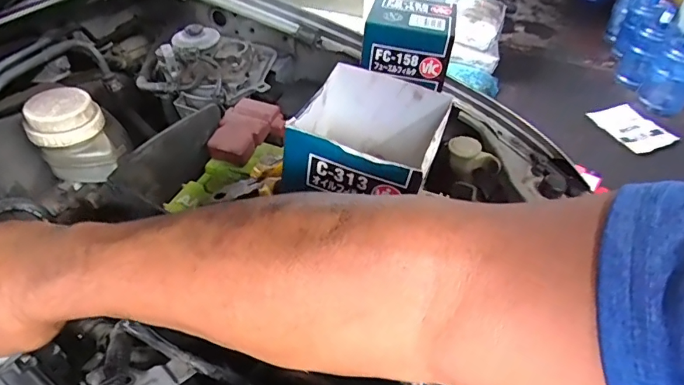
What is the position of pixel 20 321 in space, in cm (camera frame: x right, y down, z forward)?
(-18.9, 7.6, 27.4)

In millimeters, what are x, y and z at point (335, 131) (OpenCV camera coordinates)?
(-6, -63, 483)

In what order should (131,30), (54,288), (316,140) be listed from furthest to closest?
(131,30) → (316,140) → (54,288)

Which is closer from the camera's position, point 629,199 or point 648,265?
point 648,265

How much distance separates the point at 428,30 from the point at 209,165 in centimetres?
29.6

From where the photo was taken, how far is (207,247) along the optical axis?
0.244 m

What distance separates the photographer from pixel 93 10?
68.0 cm

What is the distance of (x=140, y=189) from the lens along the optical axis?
495mm

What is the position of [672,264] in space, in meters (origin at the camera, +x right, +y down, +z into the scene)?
(0.124, 0.027, 0.175)

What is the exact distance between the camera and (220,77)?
0.623 meters

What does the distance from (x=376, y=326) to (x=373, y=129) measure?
266 mm

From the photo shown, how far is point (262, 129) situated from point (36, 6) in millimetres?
345

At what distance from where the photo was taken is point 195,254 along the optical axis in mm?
246

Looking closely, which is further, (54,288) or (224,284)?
(54,288)

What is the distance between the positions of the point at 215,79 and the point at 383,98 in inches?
11.71

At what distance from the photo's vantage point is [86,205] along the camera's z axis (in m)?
0.602

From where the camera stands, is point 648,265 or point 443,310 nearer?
point 648,265

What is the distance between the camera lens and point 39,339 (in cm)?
28.8

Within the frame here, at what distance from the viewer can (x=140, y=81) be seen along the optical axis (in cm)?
62.5

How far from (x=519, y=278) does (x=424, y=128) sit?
0.810 ft

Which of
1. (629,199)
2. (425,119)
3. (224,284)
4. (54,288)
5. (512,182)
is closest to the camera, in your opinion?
(629,199)

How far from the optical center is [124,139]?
742mm

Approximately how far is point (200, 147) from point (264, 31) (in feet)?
0.917
